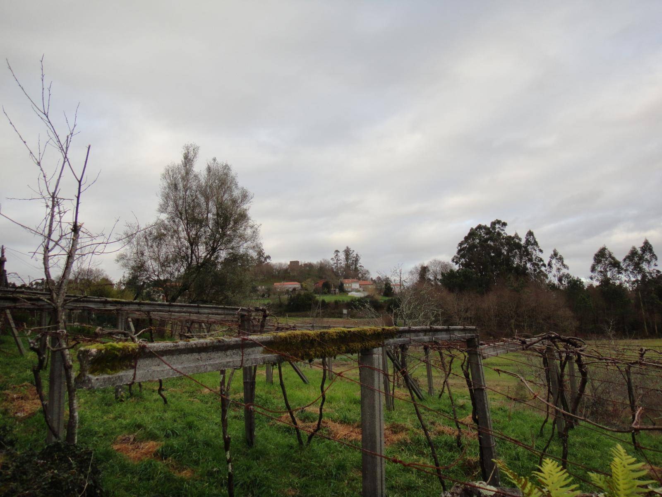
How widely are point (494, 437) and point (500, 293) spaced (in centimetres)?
2944

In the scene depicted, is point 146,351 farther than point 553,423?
No

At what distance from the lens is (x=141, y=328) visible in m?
14.1

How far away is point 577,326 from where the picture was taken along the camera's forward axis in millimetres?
28797

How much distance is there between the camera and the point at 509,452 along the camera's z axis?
255 inches

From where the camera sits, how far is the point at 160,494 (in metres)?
4.29

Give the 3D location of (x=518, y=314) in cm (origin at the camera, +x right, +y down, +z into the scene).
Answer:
(1510, 531, 2959)

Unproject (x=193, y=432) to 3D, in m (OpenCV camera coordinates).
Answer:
(-2.26, 3.03, 6.06)

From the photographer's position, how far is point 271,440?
6152mm

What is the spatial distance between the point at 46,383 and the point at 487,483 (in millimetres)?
9631

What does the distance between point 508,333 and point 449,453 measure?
22829 mm

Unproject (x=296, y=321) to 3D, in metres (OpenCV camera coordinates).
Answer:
(-2.37, 5.04, 25.53)

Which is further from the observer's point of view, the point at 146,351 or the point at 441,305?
the point at 441,305

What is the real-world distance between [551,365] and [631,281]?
126 ft

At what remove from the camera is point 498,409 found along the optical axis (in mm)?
10141

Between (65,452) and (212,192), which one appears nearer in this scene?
(65,452)

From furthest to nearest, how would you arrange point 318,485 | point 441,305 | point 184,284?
point 441,305, point 184,284, point 318,485

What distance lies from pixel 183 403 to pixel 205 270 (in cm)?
1301

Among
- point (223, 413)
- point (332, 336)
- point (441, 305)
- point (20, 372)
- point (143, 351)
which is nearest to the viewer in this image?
point (143, 351)

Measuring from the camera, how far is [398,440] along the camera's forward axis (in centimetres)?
662

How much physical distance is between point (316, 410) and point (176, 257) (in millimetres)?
14819

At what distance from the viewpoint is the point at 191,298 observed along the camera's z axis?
781 inches

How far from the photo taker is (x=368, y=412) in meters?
3.45
